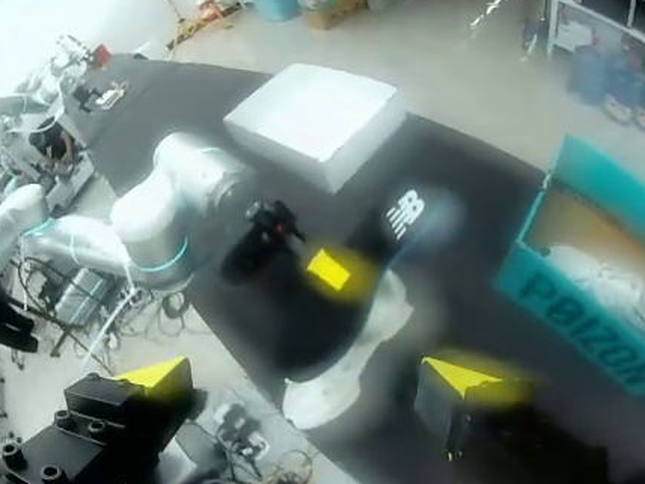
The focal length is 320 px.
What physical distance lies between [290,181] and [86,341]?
194.2 cm

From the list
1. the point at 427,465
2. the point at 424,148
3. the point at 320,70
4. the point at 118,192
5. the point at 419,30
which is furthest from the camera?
the point at 419,30

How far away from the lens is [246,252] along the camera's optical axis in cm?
35.8

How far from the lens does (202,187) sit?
1.279 ft

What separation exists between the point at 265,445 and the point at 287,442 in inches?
3.34

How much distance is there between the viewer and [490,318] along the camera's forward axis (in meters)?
0.48

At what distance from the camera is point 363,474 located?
41.6 centimetres

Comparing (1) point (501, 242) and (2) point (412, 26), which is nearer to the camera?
(1) point (501, 242)

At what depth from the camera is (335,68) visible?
231.5 cm

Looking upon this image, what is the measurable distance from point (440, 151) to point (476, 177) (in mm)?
106

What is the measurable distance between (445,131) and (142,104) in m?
1.41

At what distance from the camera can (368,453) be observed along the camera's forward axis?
1.419ft

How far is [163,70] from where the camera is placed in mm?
1477

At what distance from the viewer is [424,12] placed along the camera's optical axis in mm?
2514

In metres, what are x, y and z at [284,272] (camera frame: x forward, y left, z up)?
(0.634, 0.077, -0.060)

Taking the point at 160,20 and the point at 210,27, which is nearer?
the point at 160,20

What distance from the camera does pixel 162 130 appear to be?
42.70 inches

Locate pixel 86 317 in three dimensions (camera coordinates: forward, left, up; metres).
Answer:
(1.658, 1.571, -0.499)

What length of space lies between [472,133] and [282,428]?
1798 mm

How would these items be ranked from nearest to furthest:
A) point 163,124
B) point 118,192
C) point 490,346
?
point 490,346 → point 118,192 → point 163,124

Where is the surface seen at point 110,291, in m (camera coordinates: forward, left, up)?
(1.716, 1.367, -0.318)

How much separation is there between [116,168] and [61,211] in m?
1.29

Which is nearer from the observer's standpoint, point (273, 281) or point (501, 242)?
point (501, 242)
